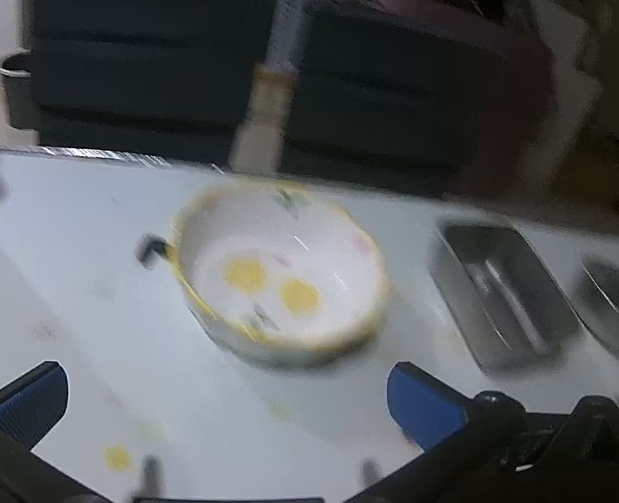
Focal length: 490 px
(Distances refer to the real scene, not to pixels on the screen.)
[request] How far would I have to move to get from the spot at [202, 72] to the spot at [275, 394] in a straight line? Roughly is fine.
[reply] Estimated: 58 centimetres.
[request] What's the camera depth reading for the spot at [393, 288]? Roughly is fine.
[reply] Estimated at 39 centimetres.
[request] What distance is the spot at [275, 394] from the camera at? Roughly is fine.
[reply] Looks like 29 centimetres.
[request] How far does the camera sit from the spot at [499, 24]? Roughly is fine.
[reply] Its depth is about 170 centimetres.
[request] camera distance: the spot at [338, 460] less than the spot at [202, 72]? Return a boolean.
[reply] True
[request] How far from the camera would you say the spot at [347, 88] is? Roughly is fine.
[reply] The camera is 75 centimetres from the spot at [347, 88].
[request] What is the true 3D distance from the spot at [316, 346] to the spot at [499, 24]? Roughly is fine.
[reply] Looks like 188 centimetres.
